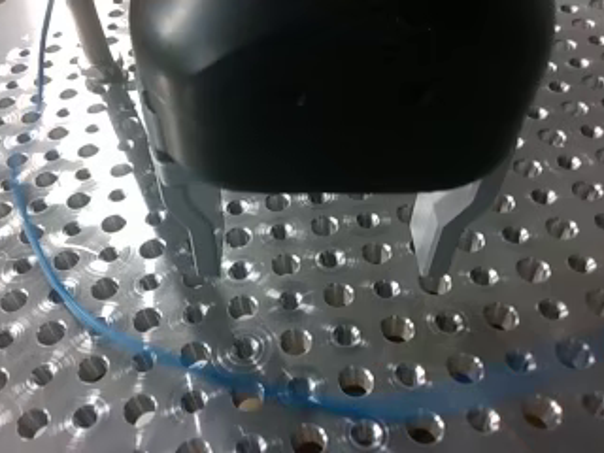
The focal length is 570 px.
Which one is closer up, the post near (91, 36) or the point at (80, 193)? Between the post near (91, 36) and the point at (80, 193), the lens is nearest to the point at (80, 193).
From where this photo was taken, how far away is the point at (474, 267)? In camera coordinates, the point at (474, 267) has a depth of 17.2 cm.
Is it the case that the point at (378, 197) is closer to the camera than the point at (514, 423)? No
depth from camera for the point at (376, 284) The distance from the camera to the point at (376, 284) is 17.1 cm.
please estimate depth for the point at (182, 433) From the lens, the point at (182, 433) is about 14.3 cm away.
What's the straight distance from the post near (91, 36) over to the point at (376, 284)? The segment joining the post near (91, 36) and the point at (376, 284) has a length of 16.3 cm.
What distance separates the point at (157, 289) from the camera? The camera sees the point at (157, 289) at a depth of 17.5 cm.
